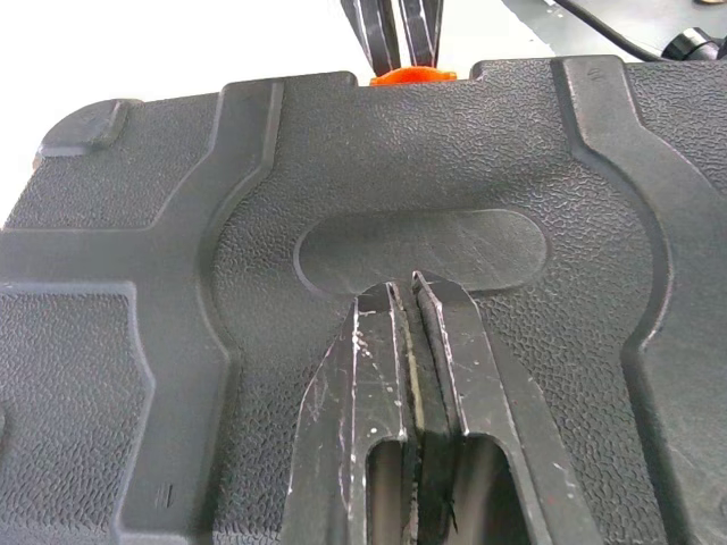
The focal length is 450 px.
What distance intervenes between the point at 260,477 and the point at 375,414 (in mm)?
32

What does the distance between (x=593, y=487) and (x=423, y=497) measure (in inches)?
1.29

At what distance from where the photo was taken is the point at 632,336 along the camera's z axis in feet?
0.311

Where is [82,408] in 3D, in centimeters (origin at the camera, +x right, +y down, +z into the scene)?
(-6.1, 3.0, 9.7)

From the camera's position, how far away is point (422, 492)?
6.8 cm

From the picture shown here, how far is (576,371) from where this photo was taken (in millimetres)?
90

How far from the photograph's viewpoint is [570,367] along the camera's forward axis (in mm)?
90

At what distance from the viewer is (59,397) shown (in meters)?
0.099

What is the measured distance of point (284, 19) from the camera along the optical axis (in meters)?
0.237

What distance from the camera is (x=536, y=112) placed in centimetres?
13.0

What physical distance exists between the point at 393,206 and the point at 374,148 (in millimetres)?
21

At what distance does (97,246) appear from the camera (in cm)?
11.8

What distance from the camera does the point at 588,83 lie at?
13.3cm

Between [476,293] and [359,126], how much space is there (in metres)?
0.062

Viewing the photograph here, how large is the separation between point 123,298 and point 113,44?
192 mm

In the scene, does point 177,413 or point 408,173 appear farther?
point 408,173

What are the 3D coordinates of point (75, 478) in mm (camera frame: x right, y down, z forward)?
(-58, 42, 90)

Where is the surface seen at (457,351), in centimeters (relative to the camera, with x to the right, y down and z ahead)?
(1.8, 1.5, 8.7)

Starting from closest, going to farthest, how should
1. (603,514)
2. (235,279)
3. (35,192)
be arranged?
(603,514) < (235,279) < (35,192)

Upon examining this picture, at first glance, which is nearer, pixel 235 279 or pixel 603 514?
pixel 603 514

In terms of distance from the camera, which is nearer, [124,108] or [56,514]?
[56,514]

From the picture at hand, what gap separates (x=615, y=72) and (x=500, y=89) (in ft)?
0.115

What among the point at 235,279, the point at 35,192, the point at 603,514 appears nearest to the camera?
the point at 603,514
